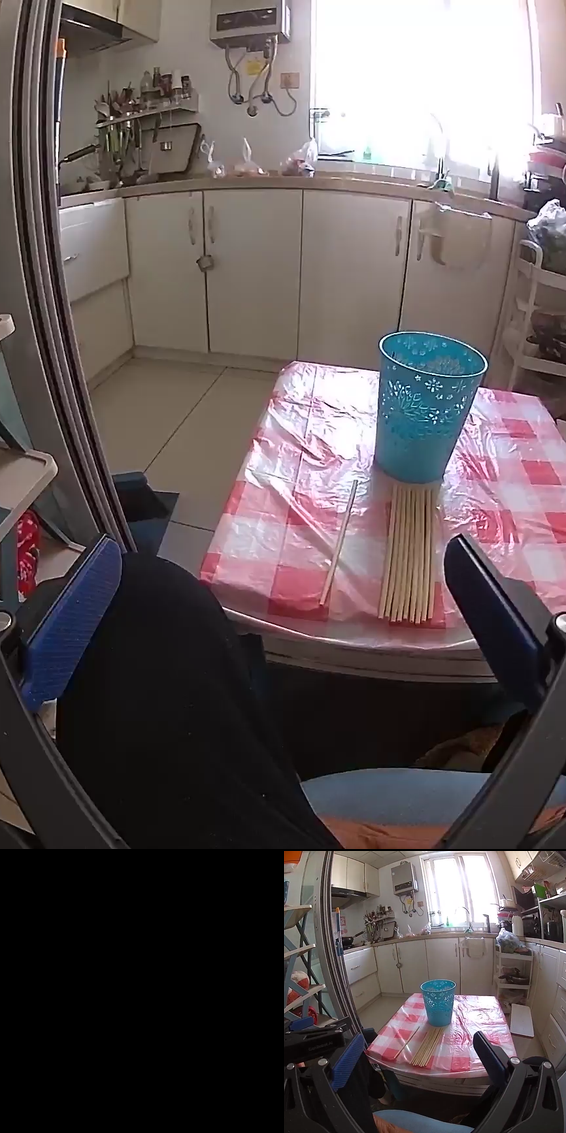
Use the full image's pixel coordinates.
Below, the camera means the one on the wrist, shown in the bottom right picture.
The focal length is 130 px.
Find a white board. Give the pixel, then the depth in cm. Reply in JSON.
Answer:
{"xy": [521, 1020], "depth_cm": 68.7}

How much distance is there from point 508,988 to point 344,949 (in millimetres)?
1879

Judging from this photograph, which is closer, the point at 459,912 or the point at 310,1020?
the point at 310,1020

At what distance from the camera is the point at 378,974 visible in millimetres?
1743

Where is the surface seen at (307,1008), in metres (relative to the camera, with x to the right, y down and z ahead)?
(-0.403, 0.052, 0.322)

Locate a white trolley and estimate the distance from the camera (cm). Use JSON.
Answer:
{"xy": [514, 972], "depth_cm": 110.4}

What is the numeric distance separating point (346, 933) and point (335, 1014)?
169.6 cm

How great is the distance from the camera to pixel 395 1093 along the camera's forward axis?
20.40 inches

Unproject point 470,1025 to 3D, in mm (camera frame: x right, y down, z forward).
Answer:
(179, 130, 496)

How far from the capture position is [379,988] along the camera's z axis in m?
1.83

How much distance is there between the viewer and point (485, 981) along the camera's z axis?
4.402 feet

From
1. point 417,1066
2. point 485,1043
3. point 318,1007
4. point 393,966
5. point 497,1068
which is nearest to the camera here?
point 497,1068

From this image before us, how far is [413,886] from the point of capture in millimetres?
1441

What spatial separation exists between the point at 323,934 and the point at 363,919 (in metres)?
1.86

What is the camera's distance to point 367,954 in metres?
1.48

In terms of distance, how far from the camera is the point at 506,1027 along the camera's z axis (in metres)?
0.44

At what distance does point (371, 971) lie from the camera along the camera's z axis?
5.252 ft

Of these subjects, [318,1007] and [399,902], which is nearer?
[318,1007]

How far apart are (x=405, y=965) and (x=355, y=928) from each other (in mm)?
1237

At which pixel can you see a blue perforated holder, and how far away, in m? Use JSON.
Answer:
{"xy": [438, 1003], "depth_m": 0.468}

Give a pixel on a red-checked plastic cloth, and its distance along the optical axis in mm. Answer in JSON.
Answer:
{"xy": [479, 1024], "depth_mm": 490}
